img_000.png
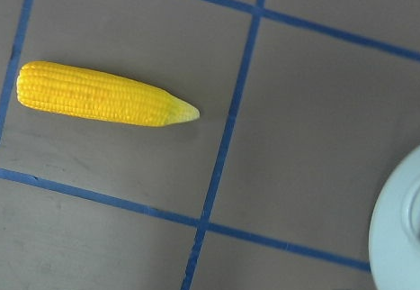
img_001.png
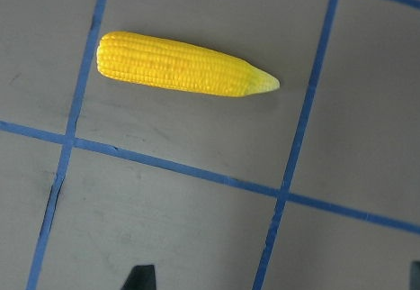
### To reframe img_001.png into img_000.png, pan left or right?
right

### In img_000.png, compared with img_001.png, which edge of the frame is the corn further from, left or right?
right

